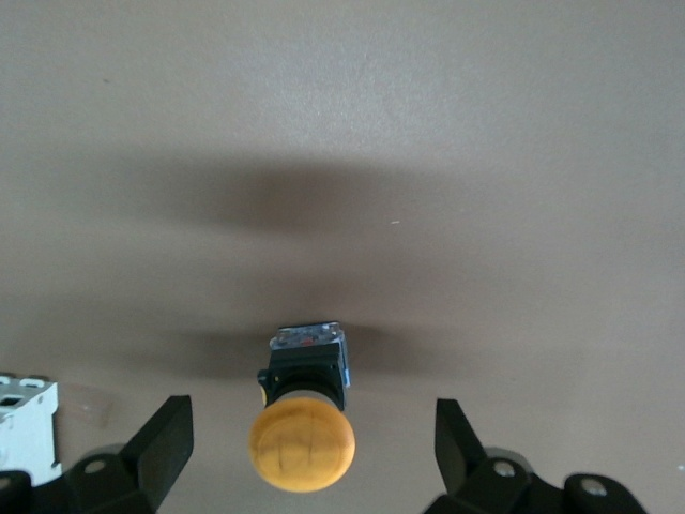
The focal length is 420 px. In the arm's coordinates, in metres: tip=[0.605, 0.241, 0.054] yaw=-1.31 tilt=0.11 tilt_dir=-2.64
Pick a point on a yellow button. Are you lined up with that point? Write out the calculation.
Yellow button: pixel (301, 436)
Where the gripper would land: (317, 409)
Offset right in the picture ≈ -0.006 m
Offset up in the picture ≈ 0.003 m
Picture right, in the arm's axes = (cos(yaw), sin(yaw)) = (cos(-1.31), sin(-1.31)) = (0.258, -0.966)
Picture up, in the arm's axes = (-sin(yaw), cos(yaw)) = (0.966, 0.258)
Move = offset right × picture right + offset up × picture up = -0.006 × (0.258, -0.966) + 0.003 × (0.966, 0.258) = (0.001, 0.007) m
New position = tip + move = (0.605, 0.241) + (0.001, 0.007) = (0.606, 0.248) m
Distance to move = √(0.001² + 0.007²) = 0.007 m
Lined up (within 0.02 m)? 0.007 < 0.02, so yes
